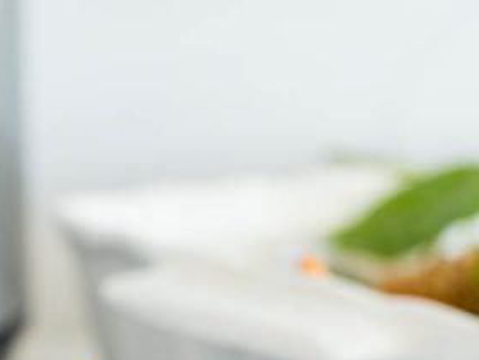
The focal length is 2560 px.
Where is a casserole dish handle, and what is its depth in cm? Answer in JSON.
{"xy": [279, 316], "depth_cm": 64.6}
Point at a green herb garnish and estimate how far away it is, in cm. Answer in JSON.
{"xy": [420, 211], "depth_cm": 75.5}
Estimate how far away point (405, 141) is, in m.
0.97
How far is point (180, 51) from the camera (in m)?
0.94
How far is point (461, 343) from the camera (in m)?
0.60
